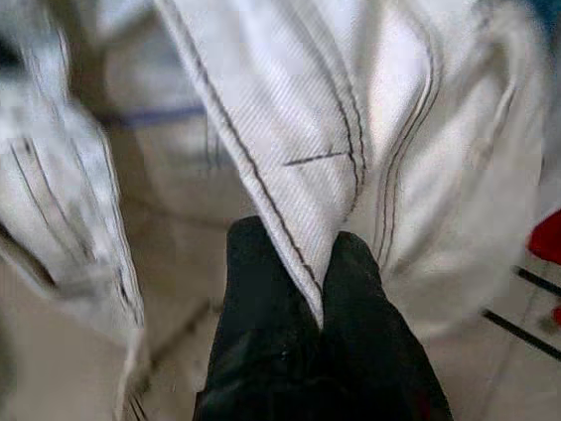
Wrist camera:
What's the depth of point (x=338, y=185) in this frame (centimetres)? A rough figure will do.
8 cm

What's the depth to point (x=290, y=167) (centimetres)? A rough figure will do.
7 cm

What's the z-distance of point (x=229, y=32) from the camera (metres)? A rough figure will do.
0.08 m

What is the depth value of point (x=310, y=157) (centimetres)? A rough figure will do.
7 cm

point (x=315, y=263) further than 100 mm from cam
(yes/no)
no

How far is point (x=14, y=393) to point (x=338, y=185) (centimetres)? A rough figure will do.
108 cm

